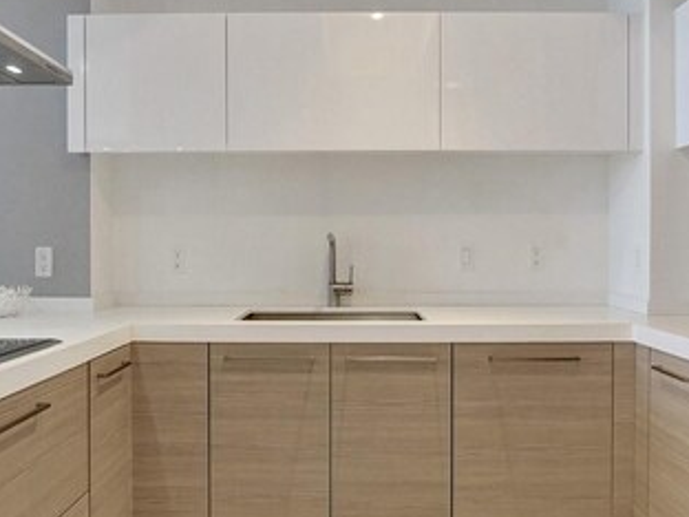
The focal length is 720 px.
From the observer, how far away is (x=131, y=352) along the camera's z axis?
2.41 m

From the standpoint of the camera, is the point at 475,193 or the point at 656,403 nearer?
the point at 656,403

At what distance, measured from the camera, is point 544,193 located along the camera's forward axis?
3032 mm

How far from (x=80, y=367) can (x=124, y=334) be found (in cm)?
33

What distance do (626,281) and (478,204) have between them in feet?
2.18

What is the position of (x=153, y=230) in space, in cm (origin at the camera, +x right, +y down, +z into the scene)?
(-80, -12, 304)

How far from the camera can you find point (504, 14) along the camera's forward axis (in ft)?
8.83

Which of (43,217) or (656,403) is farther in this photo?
(43,217)

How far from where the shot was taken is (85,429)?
80.1 inches

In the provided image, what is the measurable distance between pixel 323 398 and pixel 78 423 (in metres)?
0.78

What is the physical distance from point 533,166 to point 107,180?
178cm

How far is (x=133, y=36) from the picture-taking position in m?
2.71

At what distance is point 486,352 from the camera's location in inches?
94.3

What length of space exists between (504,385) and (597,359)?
32 cm

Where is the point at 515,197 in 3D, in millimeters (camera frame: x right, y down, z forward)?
(723, -257, 3031)

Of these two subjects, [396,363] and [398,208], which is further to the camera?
[398,208]

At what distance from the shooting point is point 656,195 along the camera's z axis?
2636 mm

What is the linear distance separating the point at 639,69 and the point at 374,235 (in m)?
1.20

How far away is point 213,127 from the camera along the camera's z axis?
2712 millimetres

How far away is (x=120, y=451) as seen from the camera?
7.61 feet

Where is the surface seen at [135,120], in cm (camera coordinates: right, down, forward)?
(-78, -52, 272)
